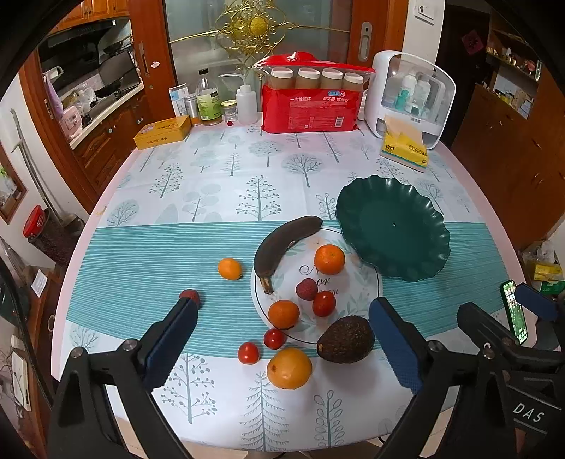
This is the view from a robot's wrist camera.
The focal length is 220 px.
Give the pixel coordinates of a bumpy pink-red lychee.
column 305, row 288
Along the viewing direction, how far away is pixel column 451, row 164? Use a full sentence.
From where the picture was taken, pixel column 451, row 164 is about 21.1 inches away.
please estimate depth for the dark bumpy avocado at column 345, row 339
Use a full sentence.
The camera's distance to the dark bumpy avocado at column 345, row 339 comes out to 8.6 inches.
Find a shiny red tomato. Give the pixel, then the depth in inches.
column 323, row 304, 10.7 inches
